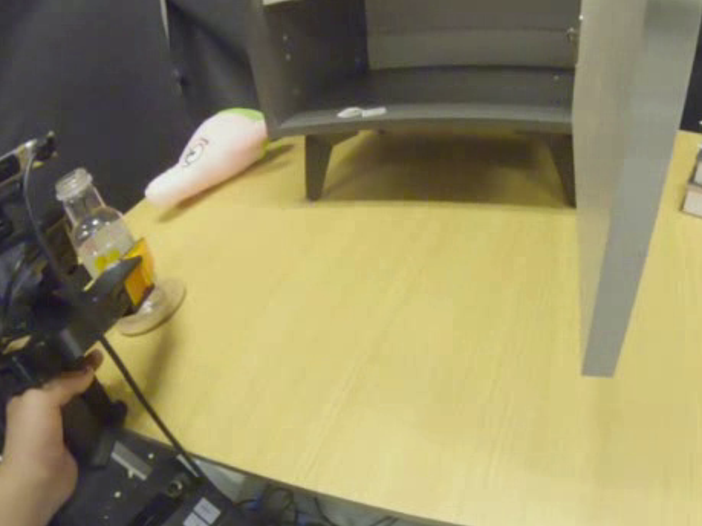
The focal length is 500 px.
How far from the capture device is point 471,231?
0.492 meters

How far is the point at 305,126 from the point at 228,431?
364mm

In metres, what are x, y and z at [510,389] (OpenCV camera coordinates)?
(0.110, 0.100, 0.317)

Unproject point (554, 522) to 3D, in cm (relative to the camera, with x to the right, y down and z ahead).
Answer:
(11.0, 16.9, 22.6)

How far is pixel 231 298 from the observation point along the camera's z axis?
0.496 metres

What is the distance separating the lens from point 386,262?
18.82 inches

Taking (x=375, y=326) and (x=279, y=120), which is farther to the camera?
(x=279, y=120)

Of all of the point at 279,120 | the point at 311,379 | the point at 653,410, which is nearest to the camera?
the point at 653,410

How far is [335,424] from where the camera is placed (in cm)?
33.3

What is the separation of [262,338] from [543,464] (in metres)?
0.269

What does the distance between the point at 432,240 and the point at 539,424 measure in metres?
0.255

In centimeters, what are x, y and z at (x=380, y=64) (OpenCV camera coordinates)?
(1.6, -36.2, 73.7)

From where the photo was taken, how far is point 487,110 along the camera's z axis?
18.61 inches

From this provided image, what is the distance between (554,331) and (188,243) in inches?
18.64

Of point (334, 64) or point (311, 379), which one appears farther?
point (334, 64)

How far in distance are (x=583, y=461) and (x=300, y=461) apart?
193 millimetres

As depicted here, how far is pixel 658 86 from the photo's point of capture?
10.2cm

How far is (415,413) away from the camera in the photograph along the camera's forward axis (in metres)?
0.322

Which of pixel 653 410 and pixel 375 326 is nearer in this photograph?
pixel 653 410

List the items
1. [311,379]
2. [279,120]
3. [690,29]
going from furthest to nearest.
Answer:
[279,120]
[311,379]
[690,29]

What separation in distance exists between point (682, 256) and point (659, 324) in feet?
0.386

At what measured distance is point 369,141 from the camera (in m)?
0.767

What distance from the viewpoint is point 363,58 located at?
718mm
